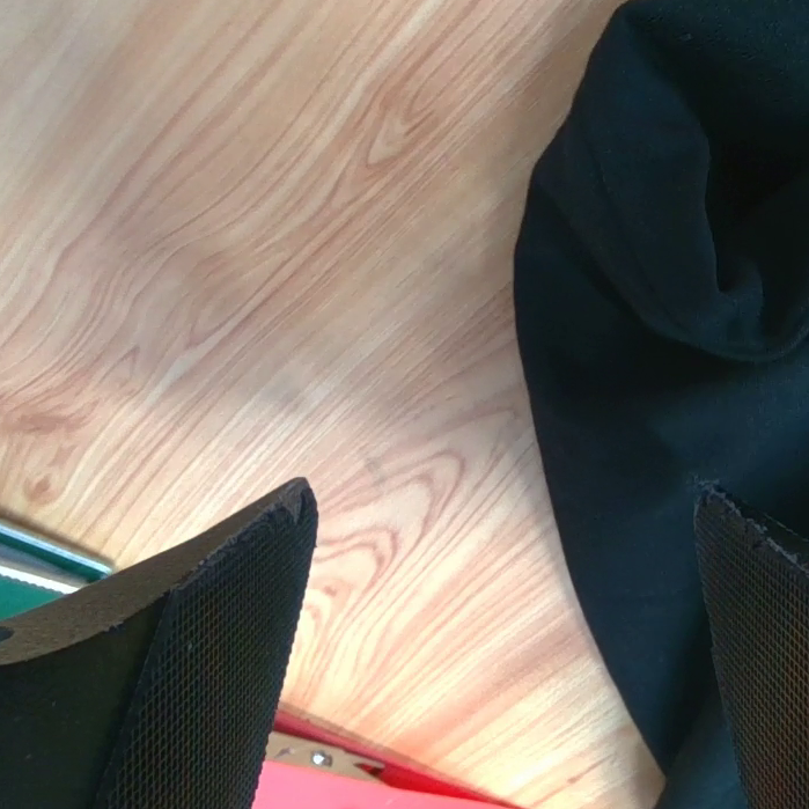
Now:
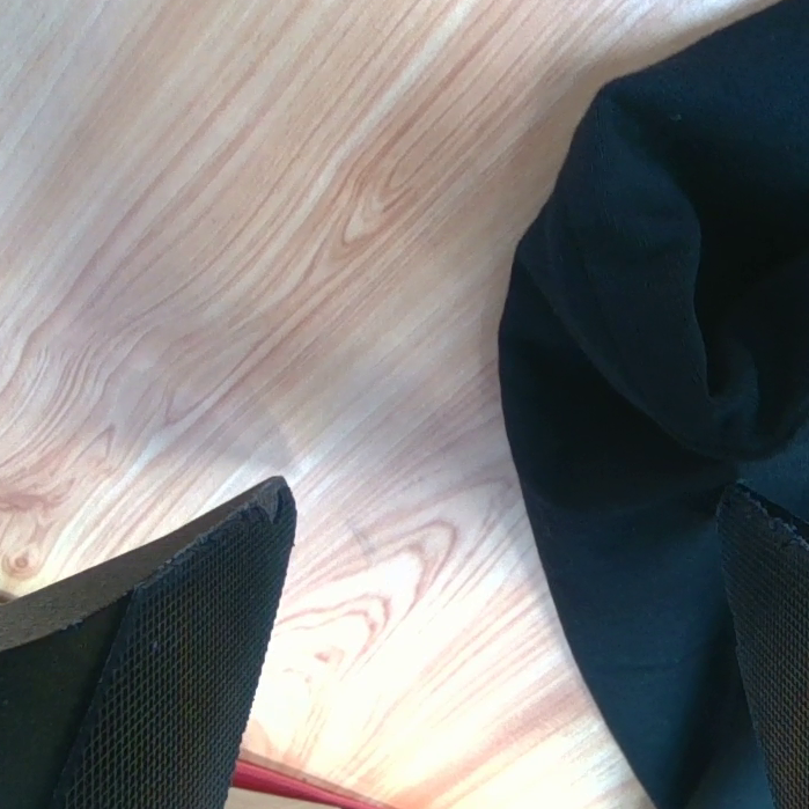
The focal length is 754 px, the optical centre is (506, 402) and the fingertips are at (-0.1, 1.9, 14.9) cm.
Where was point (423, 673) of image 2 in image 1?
[426, 610]
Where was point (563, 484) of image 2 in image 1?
[573, 407]
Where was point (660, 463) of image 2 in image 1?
[663, 382]
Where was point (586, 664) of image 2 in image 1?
[587, 599]
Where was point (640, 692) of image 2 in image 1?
[640, 626]
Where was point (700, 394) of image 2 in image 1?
[709, 289]
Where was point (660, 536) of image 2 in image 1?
[661, 462]
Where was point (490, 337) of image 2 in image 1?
[505, 260]
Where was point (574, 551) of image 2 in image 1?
[586, 471]
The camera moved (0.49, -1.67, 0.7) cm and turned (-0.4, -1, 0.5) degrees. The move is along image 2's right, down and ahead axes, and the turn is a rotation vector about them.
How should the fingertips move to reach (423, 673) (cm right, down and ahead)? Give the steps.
In image 1: (426, 610)
Lens distortion: small
Without the rotation = (426, 610) rotated by (0.4, 1, -0.5) degrees = (441, 605)
Parallax in y = 605 - 673 = -68 px
Pixels from centre = 605 - 402 = 203 px
Depth = (focal length × move down - pixels from centre × move ahead) / parallax = (754 × (-1.67) - 203 × 0.7) / (-68) = (-1259.18 - 142.1) / (-68) = -1401.28 / (-68) = 20.6 cm
Right of the camera = (x - centre x) × depth / focal length = (423 - 506) × 20.6 / 754 = -2.3 cm
Down from the camera = (y - centre y) × depth / focal length = (673 - 402) × 20.6 / 754 = 7.4 cm
From the fingertips = (right, down, depth) - fingertips = (-2.3, 7.4, 20.6) - (-0.1, 1.9, 14.9) = (-2.2, 5.5, 5.7) cm
Would the fingertips close on that exact spot? no
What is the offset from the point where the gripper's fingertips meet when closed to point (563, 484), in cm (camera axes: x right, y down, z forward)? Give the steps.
In image 1: (573, 407)
Lens distortion: small
Without the rotation = (573, 407) rotated by (0.4, 1, -0.5) degrees = (586, 401)
Parallax in y = 401 - 484 = -83 px
Pixels from centre = 401 - 402 = -1 px
Depth = (focal length × move down - pixels from centre × move ahead) / parallax = (754 × (-1.67) - (-1) × 0.7) / (-83) = (-1259.18 - (-0.7)) / (-83) = -1258.48 / (-83) = 15.2 cm
Right of the camera = (x - centre x) × depth / focal length = (563 - 506) × 15.2 / 754 = 1.1 cm
Down from the camera = (y - centre y) × depth / focal length = (484 - 402) × 15.2 / 754 = 1.7 cm
From the fingertips = (right, down, depth) - fingertips = (1.1, 1.7, 15.2) - (-0.1, 1.9, 14.9) = (1.2, -0.2, 0.3) cm
Would the fingertips close on that exact spot? yes
